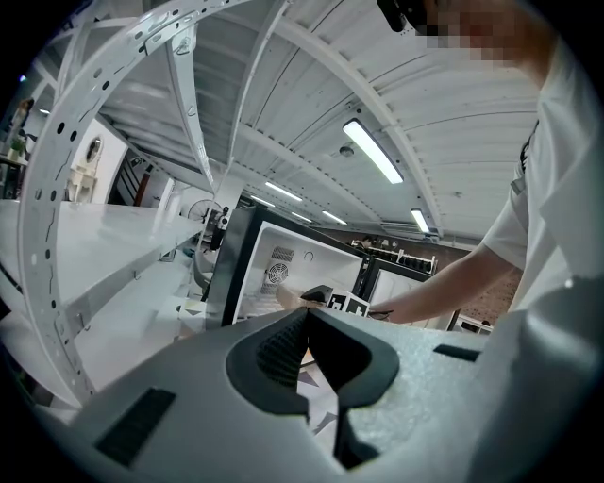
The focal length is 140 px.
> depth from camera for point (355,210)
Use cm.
Maybe 427.1 cm.
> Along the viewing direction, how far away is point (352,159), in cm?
It's about 228.4 cm away.
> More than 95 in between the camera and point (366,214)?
Yes.
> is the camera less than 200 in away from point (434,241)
Yes.
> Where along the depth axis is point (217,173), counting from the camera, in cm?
Approximately 409.3 cm.
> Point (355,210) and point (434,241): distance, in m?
2.572 m
